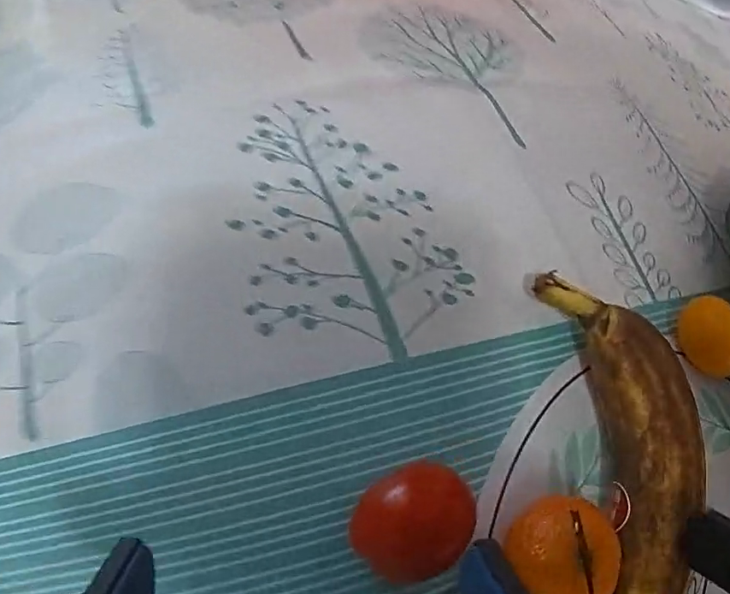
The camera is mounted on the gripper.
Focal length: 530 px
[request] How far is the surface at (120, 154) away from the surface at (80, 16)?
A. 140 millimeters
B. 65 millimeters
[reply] A. 140 millimeters
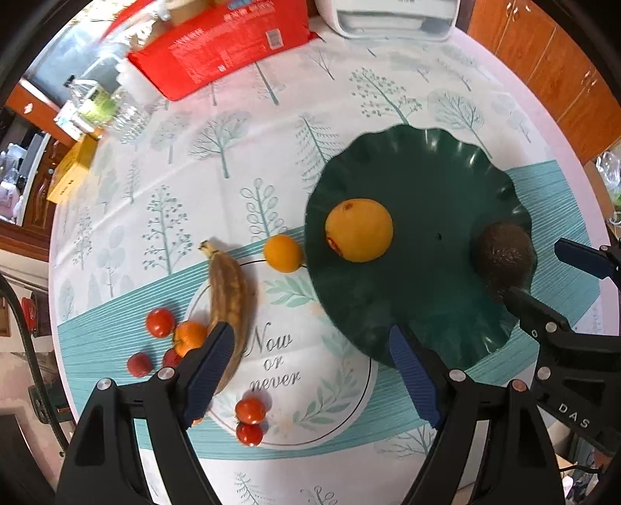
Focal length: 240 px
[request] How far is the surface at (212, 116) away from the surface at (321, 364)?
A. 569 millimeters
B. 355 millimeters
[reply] B. 355 millimeters
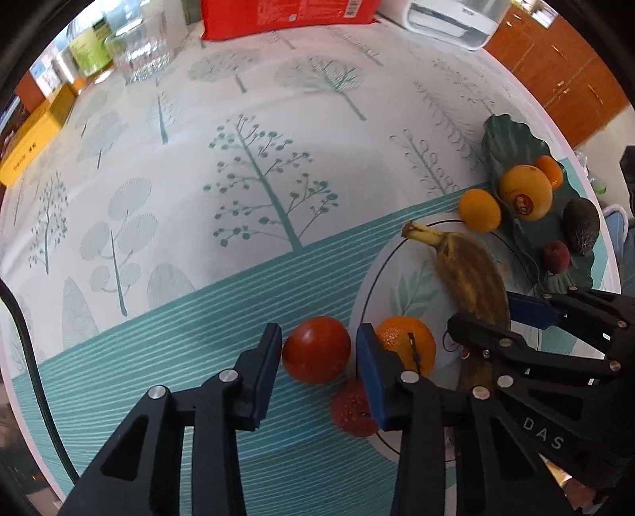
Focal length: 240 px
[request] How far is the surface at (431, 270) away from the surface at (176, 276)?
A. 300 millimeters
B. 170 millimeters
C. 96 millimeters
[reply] B. 170 millimeters
